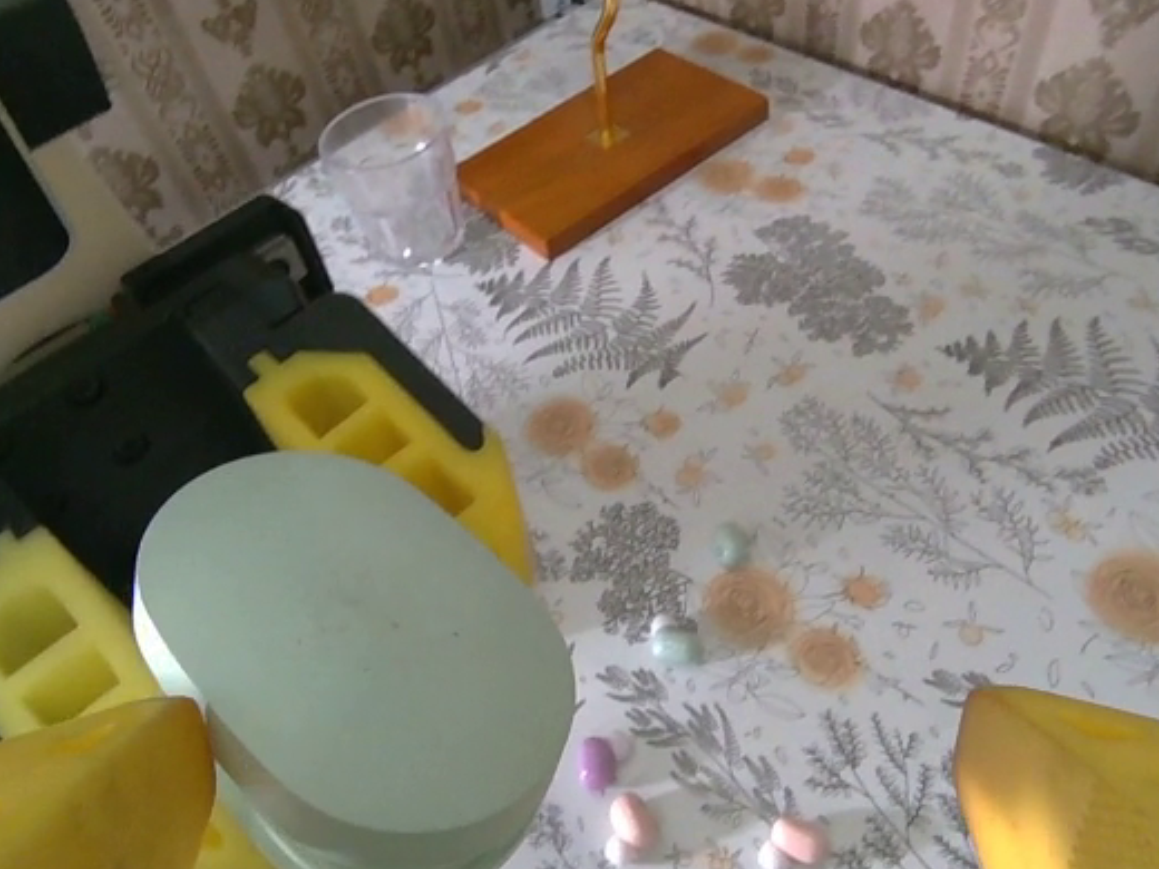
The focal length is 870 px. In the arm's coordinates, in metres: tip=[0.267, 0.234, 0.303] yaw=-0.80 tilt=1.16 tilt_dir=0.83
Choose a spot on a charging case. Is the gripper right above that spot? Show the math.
Charging case: pixel (357, 676)
Going straight down, the gripper lands at: (591, 750)
Error right in the image ≈ -0.025 m
Error up in the image ≈ 0.007 m
Image right, in the arm's axes = (cos(yaw), sin(yaw)) = (cos(-0.80), sin(-0.80)) = (0.697, -0.717)
Image up, in the arm's axes = (-sin(yaw), cos(yaw)) = (0.717, 0.697)
Move = error right * image right + error up * image up = -0.025 * (0.697, -0.717) + 0.007 * (0.717, 0.697) = (-0.012, 0.023) m
Goal = tip + move = (0.267, 0.234) + (-0.012, 0.023) = (0.255, 0.257) m
Distance to move = sqrt((-0.012)^2 + 0.023^2) = 0.026 m
Lined up (within 0.02 m)? 0.026 >= 0.02, so no
